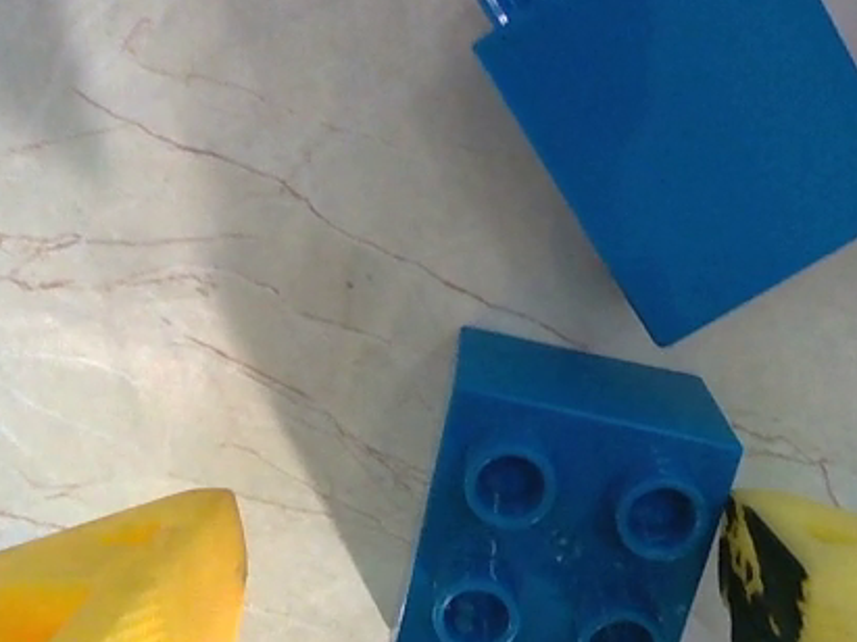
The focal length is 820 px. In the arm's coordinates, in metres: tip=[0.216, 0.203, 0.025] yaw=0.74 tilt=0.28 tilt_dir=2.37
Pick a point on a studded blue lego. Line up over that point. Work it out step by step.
Studded blue lego: at (561, 555)
Spot straight below the gripper: (480, 532)
Offset right in the image ≈ 0.008 m
Offset up in the image ≈ 0.000 m
Image right, in the arm's axes = (cos(yaw), sin(yaw)) = (cos(0.74), sin(0.74)) = (0.738, 0.674)
Image up, in the arm's axes = (-sin(yaw), cos(yaw)) = (-0.674, 0.738)
Move = offset right × image right + offset up × image up = 0.008 × (0.738, 0.674) + 0.000 × (-0.674, 0.738) = (0.006, 0.005) m
New position = tip + move = (0.216, 0.203) + (0.006, 0.005) = (0.222, 0.208) m
Length of the move = √(0.006² + 0.005²) = 0.008 m
Lined up already (within 0.02 m)? 0.008 < 0.02, so yes
